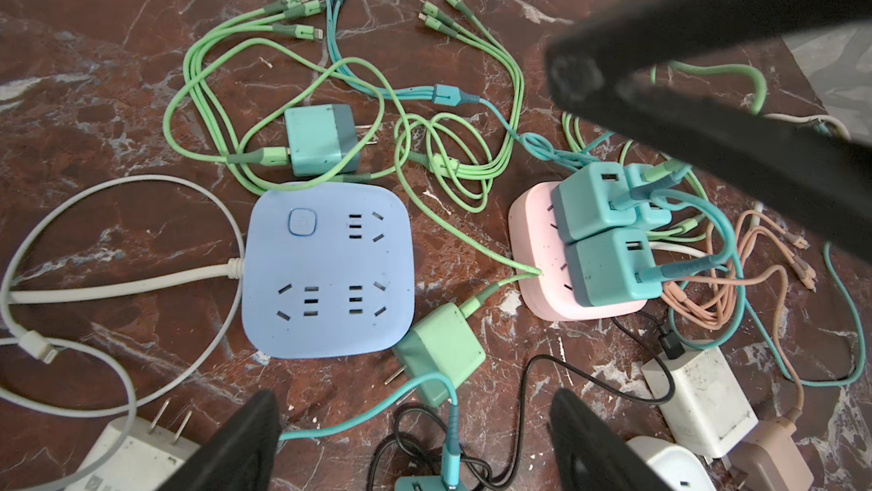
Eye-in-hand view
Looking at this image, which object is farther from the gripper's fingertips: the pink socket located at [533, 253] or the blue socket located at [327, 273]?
pink socket
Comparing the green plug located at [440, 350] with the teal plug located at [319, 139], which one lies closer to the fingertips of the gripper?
green plug
